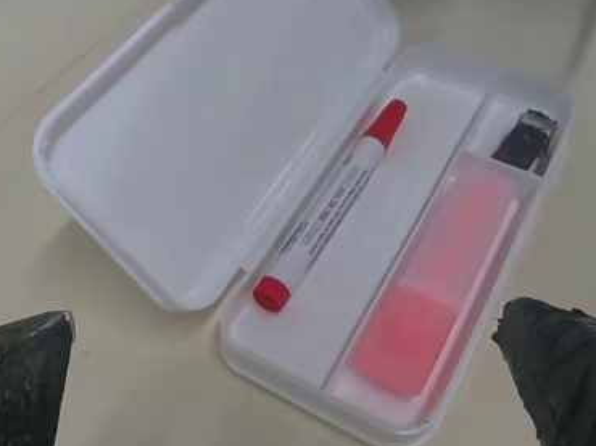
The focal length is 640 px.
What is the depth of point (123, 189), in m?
0.215
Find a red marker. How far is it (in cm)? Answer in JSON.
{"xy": [334, 202], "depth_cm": 26.2}
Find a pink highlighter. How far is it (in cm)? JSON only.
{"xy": [403, 342], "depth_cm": 22.3}
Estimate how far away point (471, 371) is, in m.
0.232
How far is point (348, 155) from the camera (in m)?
0.276
